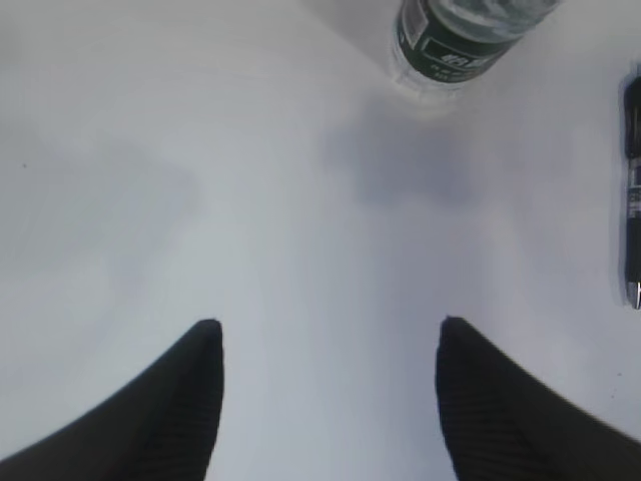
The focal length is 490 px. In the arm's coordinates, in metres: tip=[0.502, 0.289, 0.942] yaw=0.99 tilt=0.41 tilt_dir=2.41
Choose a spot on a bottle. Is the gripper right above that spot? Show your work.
Bottle: pixel (448, 40)
Going straight down, the gripper lands at: (307, 290)
Error right in the image: about 0.056 m
Error up in the image: about 0.113 m
Image right, in the arm's axes = (cos(yaw), sin(yaw)) = (cos(0.99), sin(0.99)) = (0.549, 0.836)
Image up, in the arm's axes = (-sin(yaw), cos(yaw)) = (-0.836, 0.549)
Move = error right * image right + error up * image up = 0.056 * (0.549, 0.836) + 0.113 * (-0.836, 0.549) = (-0.064, 0.109) m
Target = tip + move = (0.502, 0.289) + (-0.064, 0.109) = (0.438, 0.398) m
Distance to move = sqrt((-0.064)^2 + 0.109^2) = 0.126 m
Lined up (within 0.02 m)? 0.126 >= 0.02, so no
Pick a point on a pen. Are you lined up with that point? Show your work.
Pen: pixel (633, 92)
Going straight down, the gripper lands at: (307, 290)
Error right in the image: about 0.184 m
Error up in the image: about 0.115 m
Image right, in the arm's axes = (cos(yaw), sin(yaw)) = (cos(0.99), sin(0.99)) = (0.549, 0.836)
Image up, in the arm's axes = (-sin(yaw), cos(yaw)) = (-0.836, 0.549)
Move = error right * image right + error up * image up = 0.184 * (0.549, 0.836) + 0.115 * (-0.836, 0.549) = (0.005, 0.217) m
Target = tip + move = (0.502, 0.289) + (0.005, 0.217) = (0.507, 0.506) m
Distance to move = sqrt(0.005^2 + 0.217^2) = 0.217 m
Lined up (within 0.02 m)? 0.217 >= 0.02, so no
